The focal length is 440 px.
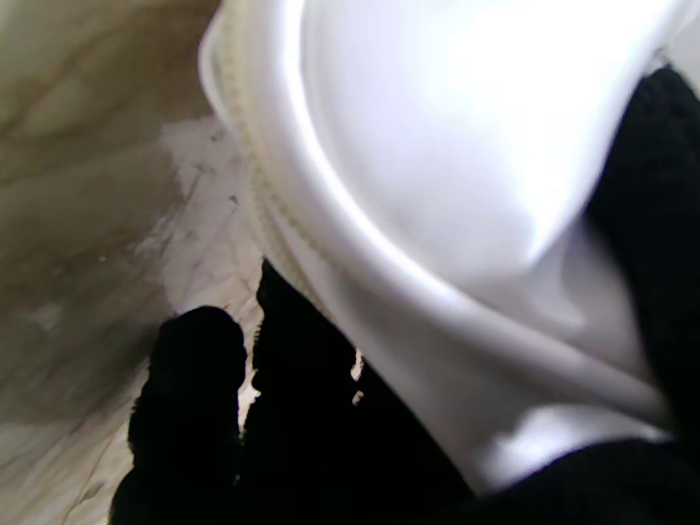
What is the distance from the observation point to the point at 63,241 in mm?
69

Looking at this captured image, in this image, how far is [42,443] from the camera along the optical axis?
0.288ft

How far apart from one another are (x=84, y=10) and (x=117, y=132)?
0.017 metres

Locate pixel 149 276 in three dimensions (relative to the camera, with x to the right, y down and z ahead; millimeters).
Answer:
(-41, 3, 91)

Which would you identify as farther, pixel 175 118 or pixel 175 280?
pixel 175 280

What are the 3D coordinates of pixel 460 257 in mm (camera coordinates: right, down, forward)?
(15, -1, 58)

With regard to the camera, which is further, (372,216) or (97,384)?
(97,384)

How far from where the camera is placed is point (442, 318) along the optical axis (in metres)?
0.057

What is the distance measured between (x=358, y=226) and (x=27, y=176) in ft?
0.144

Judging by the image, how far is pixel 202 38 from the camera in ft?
0.235

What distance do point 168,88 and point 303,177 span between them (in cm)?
3.4

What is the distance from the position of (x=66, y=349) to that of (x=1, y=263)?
25 millimetres

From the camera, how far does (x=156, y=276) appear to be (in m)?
0.093

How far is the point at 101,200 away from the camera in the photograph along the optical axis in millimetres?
71

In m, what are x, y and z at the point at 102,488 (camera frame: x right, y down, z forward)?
(-0.066, 0.060, 0.118)

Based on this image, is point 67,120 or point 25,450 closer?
point 67,120

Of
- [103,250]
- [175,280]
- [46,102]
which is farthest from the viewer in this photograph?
[175,280]

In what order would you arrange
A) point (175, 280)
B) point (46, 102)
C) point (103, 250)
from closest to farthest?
point (46, 102), point (103, 250), point (175, 280)

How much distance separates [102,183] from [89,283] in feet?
0.063

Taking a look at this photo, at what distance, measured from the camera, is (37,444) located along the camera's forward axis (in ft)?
0.285

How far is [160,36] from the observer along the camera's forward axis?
6.5cm

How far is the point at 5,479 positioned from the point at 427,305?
0.088 metres

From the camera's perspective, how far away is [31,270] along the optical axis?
0.066m
